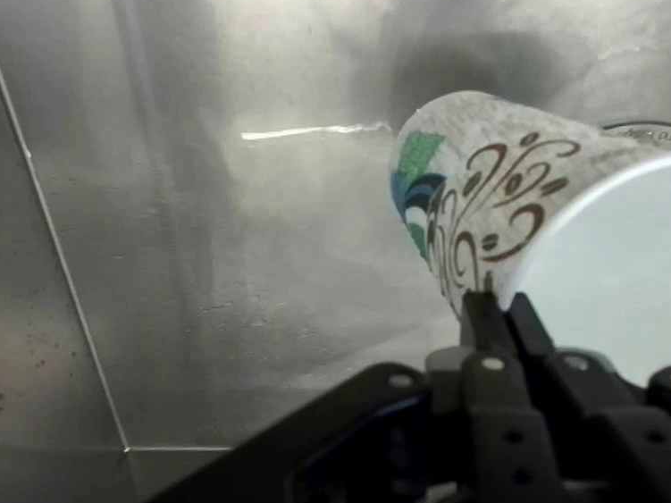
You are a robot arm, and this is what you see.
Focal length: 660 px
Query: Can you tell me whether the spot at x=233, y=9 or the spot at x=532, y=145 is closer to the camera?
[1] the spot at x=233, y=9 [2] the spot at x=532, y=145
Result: [2] the spot at x=532, y=145
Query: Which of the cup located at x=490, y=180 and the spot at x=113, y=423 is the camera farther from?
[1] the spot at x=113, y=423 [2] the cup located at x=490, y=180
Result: [1] the spot at x=113, y=423
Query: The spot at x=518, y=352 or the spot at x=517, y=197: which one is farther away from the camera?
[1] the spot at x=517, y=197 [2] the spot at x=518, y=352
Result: [1] the spot at x=517, y=197
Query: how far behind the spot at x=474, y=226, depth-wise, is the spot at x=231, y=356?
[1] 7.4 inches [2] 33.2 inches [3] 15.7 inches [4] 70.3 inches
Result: [1] 7.4 inches
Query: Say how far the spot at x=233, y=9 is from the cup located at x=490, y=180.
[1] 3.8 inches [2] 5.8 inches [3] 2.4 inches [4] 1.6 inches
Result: [2] 5.8 inches
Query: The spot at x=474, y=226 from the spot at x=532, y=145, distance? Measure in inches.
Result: 1.1 inches
